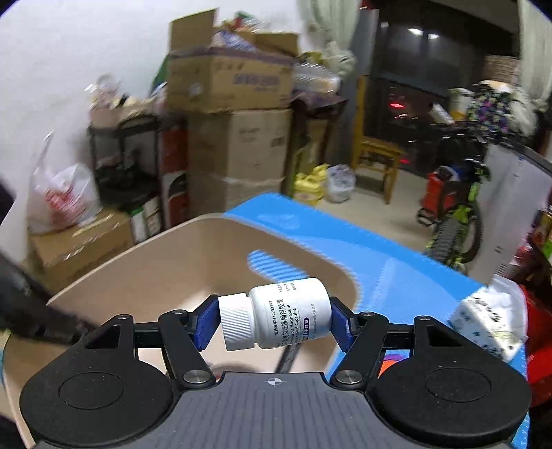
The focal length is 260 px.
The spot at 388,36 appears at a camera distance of 201.4cm.
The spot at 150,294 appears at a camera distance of 26.9cm.
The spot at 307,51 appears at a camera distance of 150.5cm.
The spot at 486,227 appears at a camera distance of 111.4cm.
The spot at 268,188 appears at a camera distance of 119.4cm.
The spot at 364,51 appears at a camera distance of 163.6cm.
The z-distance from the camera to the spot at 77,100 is 75.6cm.
